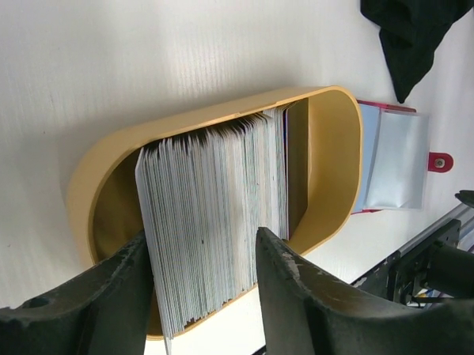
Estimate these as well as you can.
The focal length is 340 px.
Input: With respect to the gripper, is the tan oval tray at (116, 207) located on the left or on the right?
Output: The answer is left.
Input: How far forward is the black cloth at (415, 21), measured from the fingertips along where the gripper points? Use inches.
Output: It's 8.3 in.
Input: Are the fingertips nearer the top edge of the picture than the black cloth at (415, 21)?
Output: No.
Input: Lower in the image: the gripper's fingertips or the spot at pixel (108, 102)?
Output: The gripper's fingertips are lower in the image.
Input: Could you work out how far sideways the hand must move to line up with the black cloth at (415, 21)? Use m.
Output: For the black cloth at (415, 21): 0.176 m to the right.
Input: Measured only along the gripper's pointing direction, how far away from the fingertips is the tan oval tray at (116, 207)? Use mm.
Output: Approx. 25 mm.
